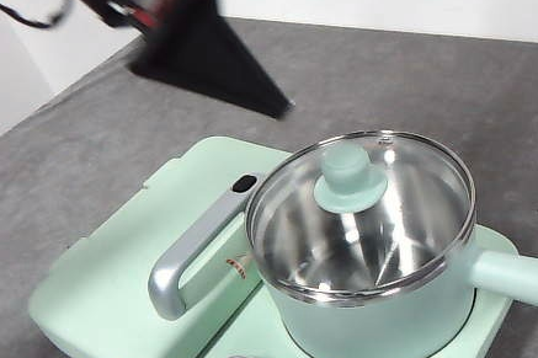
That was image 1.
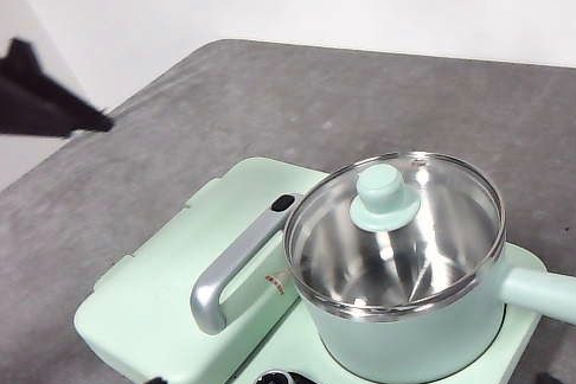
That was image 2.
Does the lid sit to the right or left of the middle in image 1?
right

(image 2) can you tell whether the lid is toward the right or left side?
right

